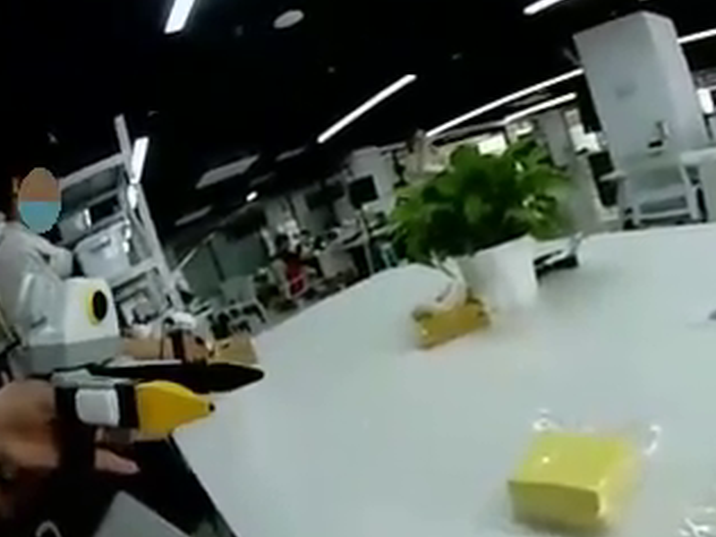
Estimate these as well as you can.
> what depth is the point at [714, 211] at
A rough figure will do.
It's 251 centimetres away.
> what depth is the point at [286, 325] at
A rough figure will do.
It's 187 centimetres away.
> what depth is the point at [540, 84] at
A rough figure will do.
It's 543 centimetres away.
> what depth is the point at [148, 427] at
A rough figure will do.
It's 26 centimetres away.
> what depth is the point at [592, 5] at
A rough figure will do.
It's 445 centimetres away.
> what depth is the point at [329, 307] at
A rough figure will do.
It's 184 centimetres away.
